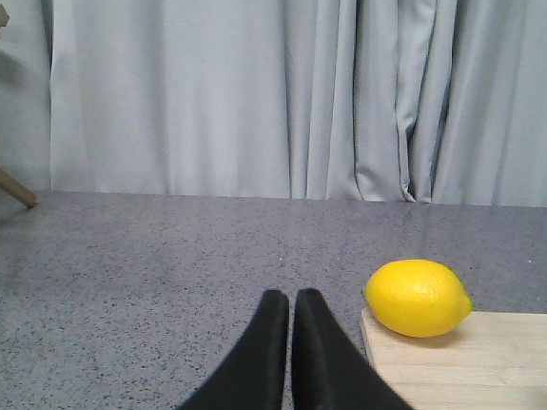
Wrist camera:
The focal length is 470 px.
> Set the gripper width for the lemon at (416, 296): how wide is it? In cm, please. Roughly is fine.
8 centimeters.
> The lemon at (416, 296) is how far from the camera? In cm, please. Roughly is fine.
39 centimeters.
